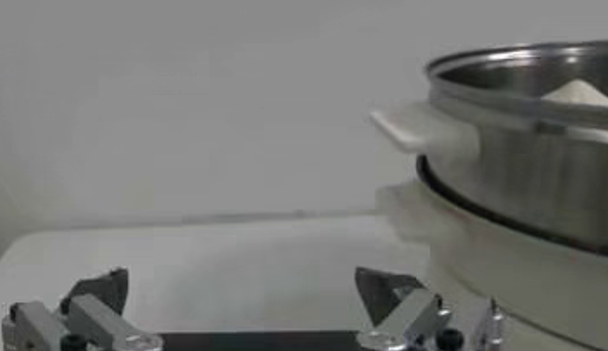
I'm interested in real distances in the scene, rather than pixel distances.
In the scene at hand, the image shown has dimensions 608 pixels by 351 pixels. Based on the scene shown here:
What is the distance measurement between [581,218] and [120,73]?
50.6 centimetres

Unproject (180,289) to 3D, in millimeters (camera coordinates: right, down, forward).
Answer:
(-123, 112, 556)

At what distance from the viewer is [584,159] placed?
0.289 metres

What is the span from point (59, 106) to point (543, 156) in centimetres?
53.4

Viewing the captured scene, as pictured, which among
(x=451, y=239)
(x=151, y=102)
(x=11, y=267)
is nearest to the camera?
(x=451, y=239)

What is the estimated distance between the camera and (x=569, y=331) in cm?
32.3

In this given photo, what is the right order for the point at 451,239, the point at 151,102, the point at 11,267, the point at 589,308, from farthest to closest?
1. the point at 151,102
2. the point at 11,267
3. the point at 451,239
4. the point at 589,308

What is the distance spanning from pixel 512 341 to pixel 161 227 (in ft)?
1.480

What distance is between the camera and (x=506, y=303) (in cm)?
34.7

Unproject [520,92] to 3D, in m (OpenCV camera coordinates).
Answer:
(0.176, -0.070, 0.499)

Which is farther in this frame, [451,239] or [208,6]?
[208,6]

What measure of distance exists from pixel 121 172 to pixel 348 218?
0.286m

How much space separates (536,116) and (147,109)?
0.469 m

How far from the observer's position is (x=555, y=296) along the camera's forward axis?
32.1cm

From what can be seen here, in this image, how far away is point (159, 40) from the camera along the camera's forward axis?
2.075 ft

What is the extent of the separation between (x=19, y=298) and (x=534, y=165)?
467mm

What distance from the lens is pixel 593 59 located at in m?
0.509

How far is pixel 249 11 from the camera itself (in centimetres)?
63.7

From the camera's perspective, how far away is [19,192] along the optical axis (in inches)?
26.23

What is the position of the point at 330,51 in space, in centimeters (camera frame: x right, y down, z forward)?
(2.9, -14.5, 66.8)

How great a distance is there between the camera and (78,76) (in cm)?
63.1

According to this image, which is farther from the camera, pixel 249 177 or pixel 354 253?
pixel 249 177
